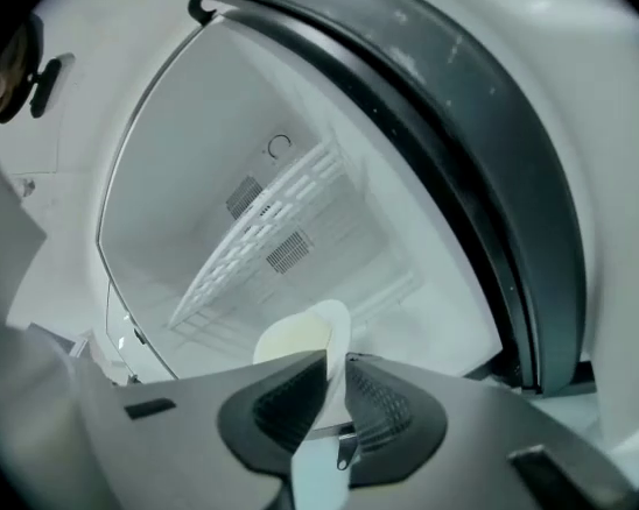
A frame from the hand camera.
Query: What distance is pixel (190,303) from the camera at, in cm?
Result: around 21.6 centimeters
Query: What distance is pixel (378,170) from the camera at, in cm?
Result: around 10.9 centimeters
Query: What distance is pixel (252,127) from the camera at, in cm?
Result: around 25.6 centimeters
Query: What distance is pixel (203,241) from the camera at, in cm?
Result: around 37.2 centimeters
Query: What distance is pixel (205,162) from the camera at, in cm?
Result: around 25.6 centimeters
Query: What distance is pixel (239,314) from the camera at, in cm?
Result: around 35.6 centimeters
